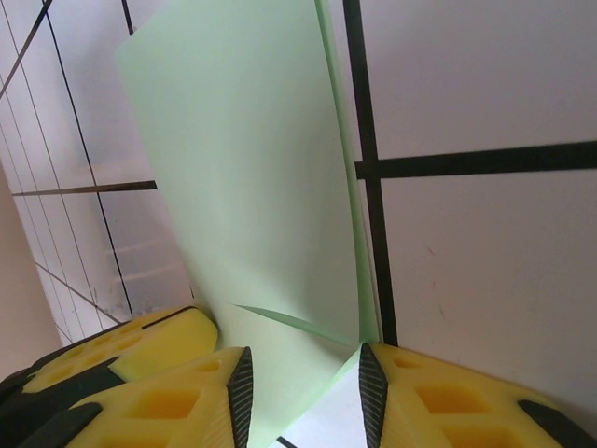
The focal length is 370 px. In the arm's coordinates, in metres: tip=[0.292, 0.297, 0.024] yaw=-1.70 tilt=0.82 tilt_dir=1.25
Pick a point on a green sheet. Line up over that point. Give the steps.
Green sheet: pixel (227, 78)
Spot straight below the gripper: (338, 343)
Error right in the image ~ -0.039 m
Error up in the image ~ 0.070 m
Image right, in the arm's axes = (cos(yaw), sin(yaw)) = (cos(-1.70), sin(-1.70)) = (-0.129, -0.992)
Image up, in the arm's axes = (-sin(yaw), cos(yaw)) = (0.992, -0.129)
Move = error right * image right + error up * image up = -0.039 * (-0.129, -0.992) + 0.070 * (0.992, -0.129) = (0.074, 0.030) m
Target = tip + move = (0.292, 0.297) + (0.074, 0.030) = (0.366, 0.327) m
Length of the move = sqrt(0.074**2 + 0.030**2) = 0.080 m
Already lined up (within 0.02 m)? 0.080 >= 0.02, so no
